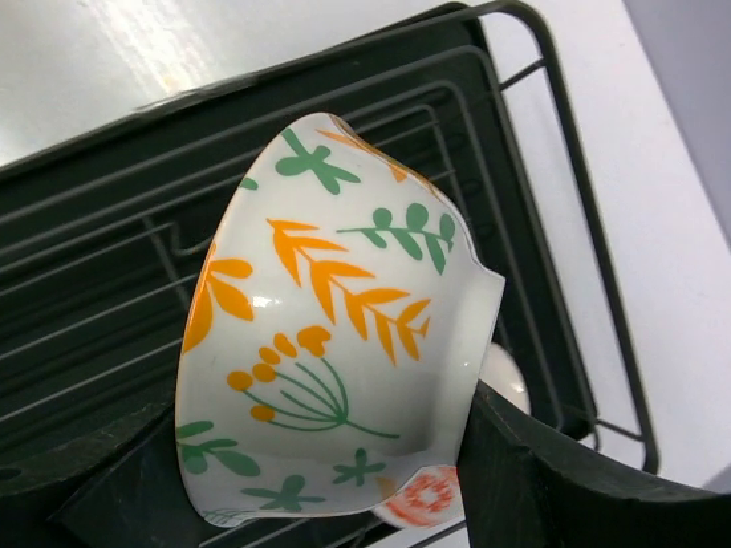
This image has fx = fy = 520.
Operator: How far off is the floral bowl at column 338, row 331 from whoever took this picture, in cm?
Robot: About 10.1cm.
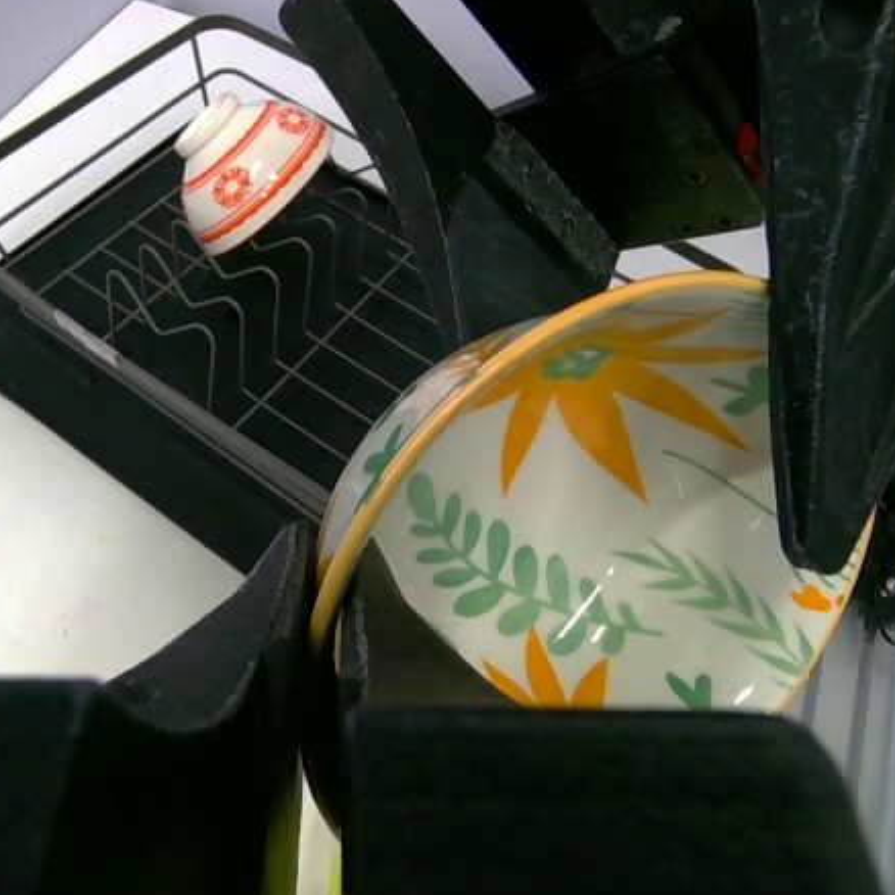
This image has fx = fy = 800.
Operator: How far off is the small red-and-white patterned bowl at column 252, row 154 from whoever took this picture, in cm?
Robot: About 46.8cm.
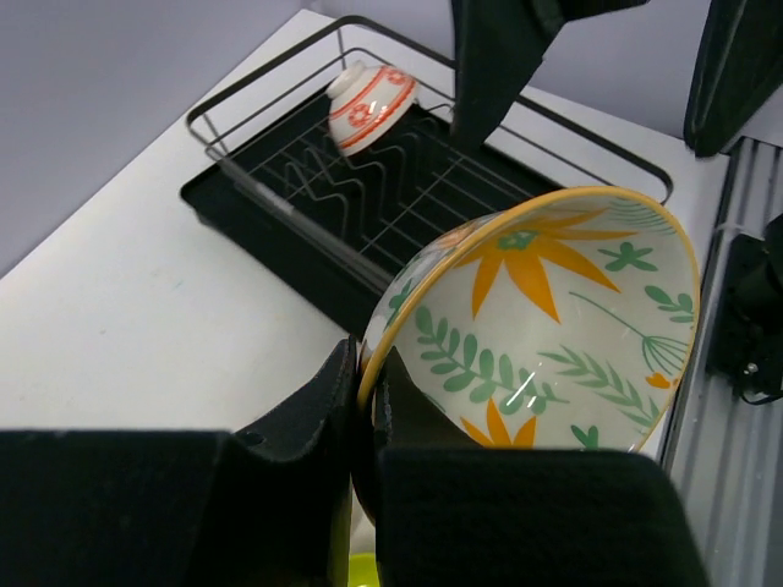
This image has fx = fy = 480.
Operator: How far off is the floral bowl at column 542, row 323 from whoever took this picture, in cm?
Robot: About 18.1cm.
